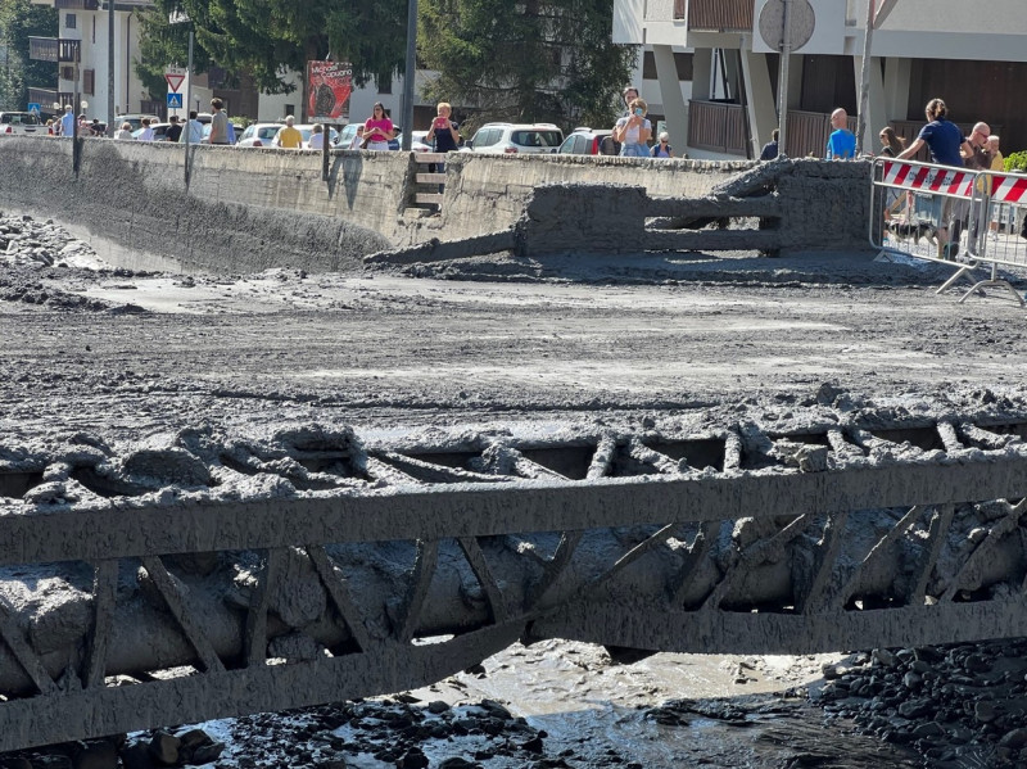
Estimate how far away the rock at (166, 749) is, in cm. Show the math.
Opposite edges: (164, 732), (164, 766)
Actual size ≈ 17.0 cm
Size in the image = 766 − 732 = 34 px
Focal length ≈ 1620 px
Distance = focal length × actual size / size in the image = 1620 × 17.0 / 34 = 810.0 cm
